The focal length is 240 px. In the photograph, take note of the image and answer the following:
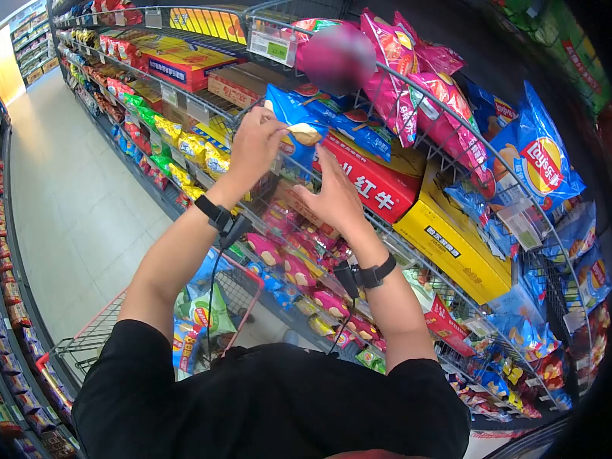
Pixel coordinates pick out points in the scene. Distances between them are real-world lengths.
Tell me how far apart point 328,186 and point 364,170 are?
186 millimetres

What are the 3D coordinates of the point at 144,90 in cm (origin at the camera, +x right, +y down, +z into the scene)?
(-85.3, -75.3, 87.8)

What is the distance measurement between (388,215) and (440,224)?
138 millimetres

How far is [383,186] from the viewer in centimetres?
52.3

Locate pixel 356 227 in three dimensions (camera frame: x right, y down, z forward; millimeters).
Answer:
(83, -2, 380)

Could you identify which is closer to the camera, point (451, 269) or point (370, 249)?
point (370, 249)

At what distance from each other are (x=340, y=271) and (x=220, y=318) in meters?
0.450

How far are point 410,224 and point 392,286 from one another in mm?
226

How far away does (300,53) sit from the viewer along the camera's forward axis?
1.070ft

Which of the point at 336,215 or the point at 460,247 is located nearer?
the point at 336,215

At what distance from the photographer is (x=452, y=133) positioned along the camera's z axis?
0.311 meters

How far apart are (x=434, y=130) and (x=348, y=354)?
1207 millimetres

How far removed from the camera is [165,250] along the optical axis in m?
0.287

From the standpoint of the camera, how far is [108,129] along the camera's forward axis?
138.8 centimetres

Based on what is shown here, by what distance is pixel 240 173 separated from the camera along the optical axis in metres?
0.358

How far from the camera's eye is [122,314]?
0.220m

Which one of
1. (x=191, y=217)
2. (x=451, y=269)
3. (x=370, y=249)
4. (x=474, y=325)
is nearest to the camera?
(x=191, y=217)

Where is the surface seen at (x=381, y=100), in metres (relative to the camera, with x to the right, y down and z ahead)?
(0.124, -0.196, 0.313)

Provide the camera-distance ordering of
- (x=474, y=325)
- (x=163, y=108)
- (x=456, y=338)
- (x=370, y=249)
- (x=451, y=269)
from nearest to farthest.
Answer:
(x=370, y=249) < (x=474, y=325) < (x=451, y=269) < (x=456, y=338) < (x=163, y=108)

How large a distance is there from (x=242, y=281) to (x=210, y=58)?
43.61 inches

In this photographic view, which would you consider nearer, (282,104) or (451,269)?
(282,104)

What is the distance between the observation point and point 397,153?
1.987ft

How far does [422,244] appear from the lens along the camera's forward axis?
54.6cm
